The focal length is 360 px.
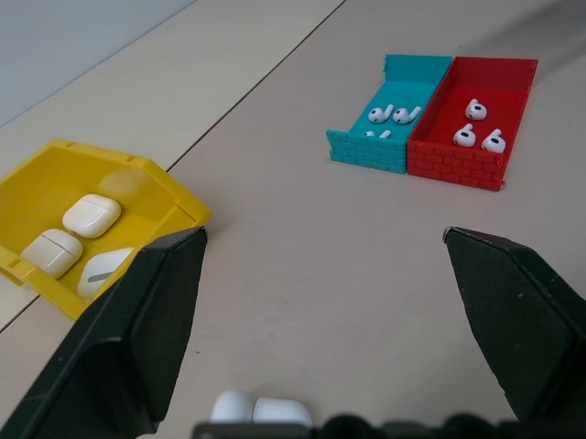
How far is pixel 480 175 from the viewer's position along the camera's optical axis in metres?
0.262

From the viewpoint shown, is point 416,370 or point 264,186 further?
point 264,186

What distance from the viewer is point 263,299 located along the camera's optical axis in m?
0.253

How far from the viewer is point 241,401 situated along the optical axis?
0.600 ft

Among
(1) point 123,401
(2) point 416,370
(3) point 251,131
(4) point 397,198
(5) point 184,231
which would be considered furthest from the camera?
(3) point 251,131

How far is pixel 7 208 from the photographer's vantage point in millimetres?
310

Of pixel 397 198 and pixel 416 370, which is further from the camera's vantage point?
pixel 397 198

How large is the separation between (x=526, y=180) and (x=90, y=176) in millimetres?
364

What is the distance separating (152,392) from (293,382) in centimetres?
15.9

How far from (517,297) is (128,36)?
81.7 centimetres

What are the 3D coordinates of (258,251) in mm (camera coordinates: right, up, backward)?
(-26, -24, -282)

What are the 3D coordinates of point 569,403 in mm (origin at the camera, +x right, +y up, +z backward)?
(48, -32, -61)

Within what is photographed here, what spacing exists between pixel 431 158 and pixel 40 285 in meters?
0.285

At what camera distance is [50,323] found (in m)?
0.282

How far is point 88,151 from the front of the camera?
0.299 m

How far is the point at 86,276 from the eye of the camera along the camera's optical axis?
0.278m

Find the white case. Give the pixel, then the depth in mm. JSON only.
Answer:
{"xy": [261, 409], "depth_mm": 182}

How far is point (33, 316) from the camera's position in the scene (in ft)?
0.951
